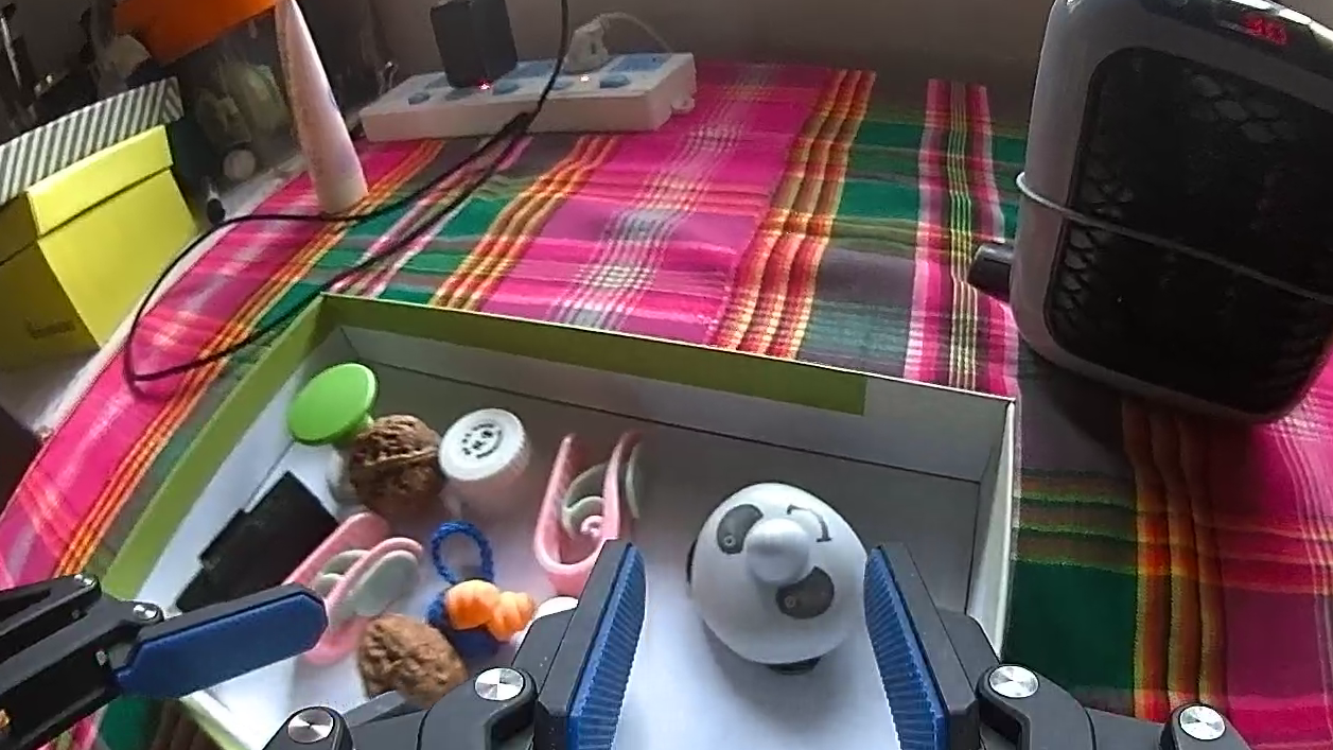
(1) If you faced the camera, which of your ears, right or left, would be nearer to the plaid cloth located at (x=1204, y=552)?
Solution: left
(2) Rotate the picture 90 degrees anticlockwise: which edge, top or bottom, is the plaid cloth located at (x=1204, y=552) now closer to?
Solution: top
